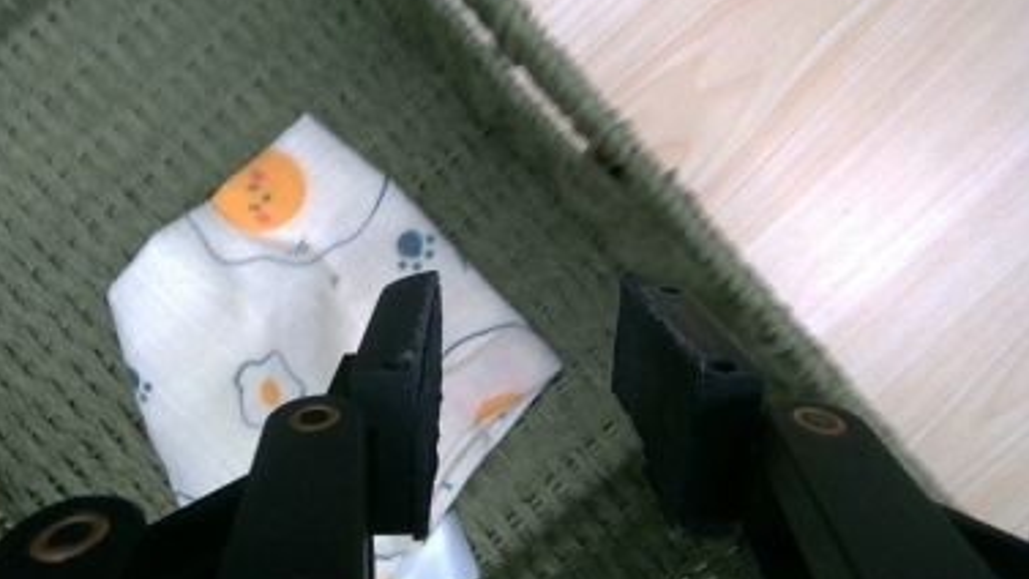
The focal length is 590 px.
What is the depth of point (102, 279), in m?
0.246
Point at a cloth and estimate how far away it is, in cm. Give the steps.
Position in the image: (241, 299)
Edge pixels: (176, 491), (447, 238)
Size in the image = sqrt((447 - 176)^2 + (491 - 238)^2) = 371 px
Physical size ≈ 14.0 cm
Depth = focal length * physical size / size in the image = 590 * 14.0 / 371 = 22.3 cm
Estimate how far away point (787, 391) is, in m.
0.124
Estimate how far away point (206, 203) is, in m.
0.224
